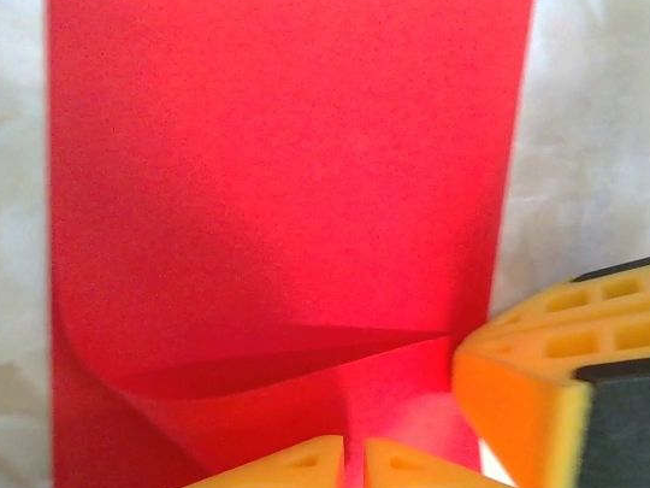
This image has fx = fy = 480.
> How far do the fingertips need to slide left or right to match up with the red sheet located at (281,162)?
left: 1.4 centimeters
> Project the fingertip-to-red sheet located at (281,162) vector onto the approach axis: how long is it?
around 1.7 centimeters
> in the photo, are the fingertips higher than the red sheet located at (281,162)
no
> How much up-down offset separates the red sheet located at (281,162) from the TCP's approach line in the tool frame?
up: 5.5 centimeters
